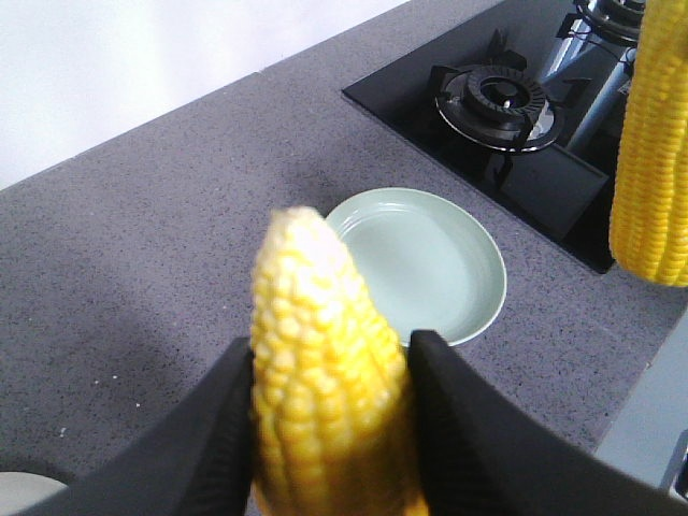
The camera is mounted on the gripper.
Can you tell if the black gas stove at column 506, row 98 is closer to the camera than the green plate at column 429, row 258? no
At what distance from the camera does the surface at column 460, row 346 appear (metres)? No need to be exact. 0.53 metres
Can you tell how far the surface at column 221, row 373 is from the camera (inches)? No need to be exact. 4 inches
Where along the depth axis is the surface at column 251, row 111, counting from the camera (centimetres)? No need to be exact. 70 centimetres
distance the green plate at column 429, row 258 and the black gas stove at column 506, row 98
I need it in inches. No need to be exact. 11 inches
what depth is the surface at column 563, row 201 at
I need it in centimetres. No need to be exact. 66 centimetres
